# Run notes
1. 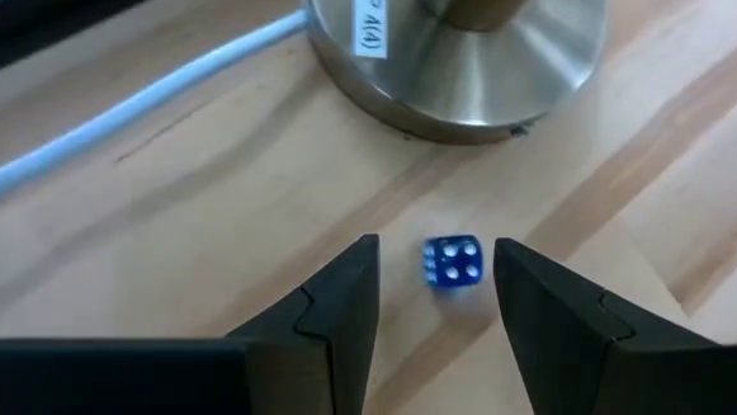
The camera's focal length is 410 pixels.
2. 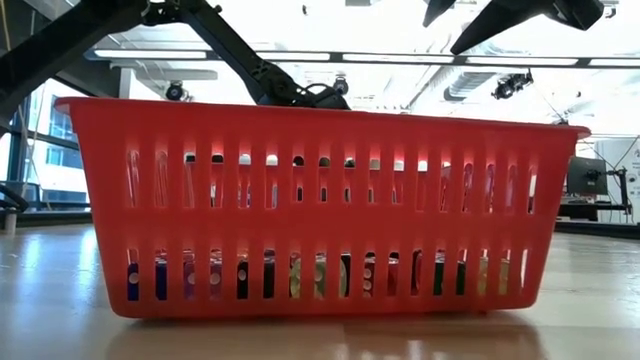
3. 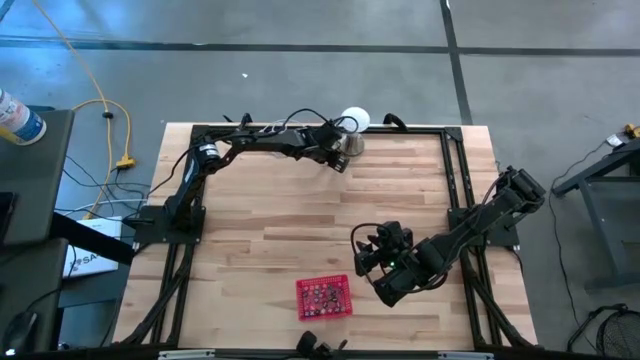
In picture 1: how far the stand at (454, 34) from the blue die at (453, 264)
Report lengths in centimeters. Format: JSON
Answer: {"result_cm": 7}
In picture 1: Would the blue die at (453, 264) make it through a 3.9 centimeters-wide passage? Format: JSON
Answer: {"result": true}
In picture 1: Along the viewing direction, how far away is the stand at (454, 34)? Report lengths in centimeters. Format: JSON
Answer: {"result_cm": 12}
